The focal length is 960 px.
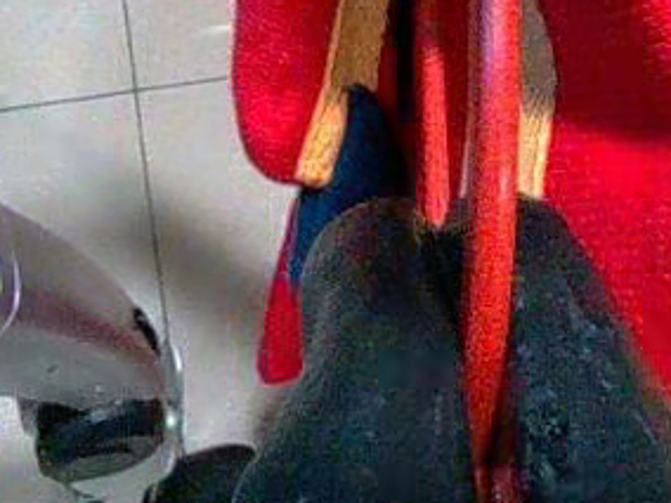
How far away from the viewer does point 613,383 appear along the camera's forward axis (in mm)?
64

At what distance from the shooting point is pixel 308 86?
0.152 metres

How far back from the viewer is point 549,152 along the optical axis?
0.126 m

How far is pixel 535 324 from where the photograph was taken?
0.223 ft

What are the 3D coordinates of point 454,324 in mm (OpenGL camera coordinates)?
(9, -5, -71)

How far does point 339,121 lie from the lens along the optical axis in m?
0.152

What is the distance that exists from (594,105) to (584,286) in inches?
2.12

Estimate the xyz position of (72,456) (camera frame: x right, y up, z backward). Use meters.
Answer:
(-0.159, -0.124, -0.594)

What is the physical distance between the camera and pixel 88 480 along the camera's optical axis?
65.4cm

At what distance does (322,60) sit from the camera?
148mm

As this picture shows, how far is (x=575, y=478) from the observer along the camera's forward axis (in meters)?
0.060

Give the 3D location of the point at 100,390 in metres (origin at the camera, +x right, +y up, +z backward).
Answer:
(-0.137, -0.081, -0.572)

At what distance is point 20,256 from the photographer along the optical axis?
18.25 inches

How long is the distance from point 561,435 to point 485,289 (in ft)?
0.040
